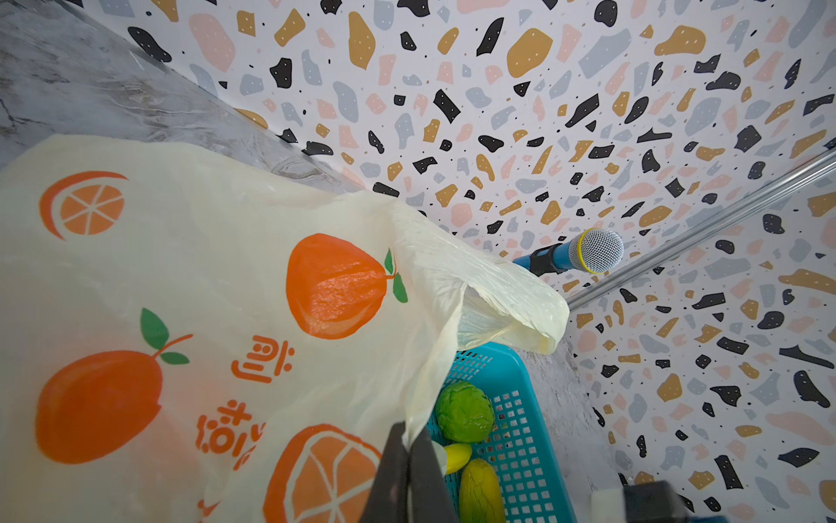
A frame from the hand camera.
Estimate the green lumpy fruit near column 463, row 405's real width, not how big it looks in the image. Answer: A gripper closing on the green lumpy fruit near column 463, row 405 needs an opening of about 69 mm.
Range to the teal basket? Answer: Measured from the camera, the teal basket is 361 mm away.
